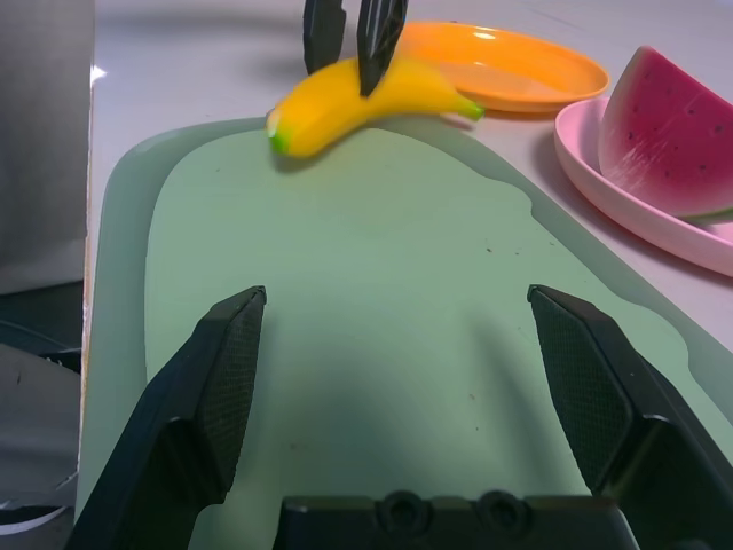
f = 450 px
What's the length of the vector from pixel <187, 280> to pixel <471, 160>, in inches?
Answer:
That's roughly 7.3 inches.
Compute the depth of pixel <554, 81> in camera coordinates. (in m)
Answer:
The depth is 0.408 metres.
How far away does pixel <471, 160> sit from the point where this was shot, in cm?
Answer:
It's roughly 27.7 centimetres from the lens.
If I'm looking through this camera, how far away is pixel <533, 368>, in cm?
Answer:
16.0 centimetres, roughly.
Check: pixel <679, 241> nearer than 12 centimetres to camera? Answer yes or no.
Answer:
No
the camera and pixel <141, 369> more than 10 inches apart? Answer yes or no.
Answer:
No
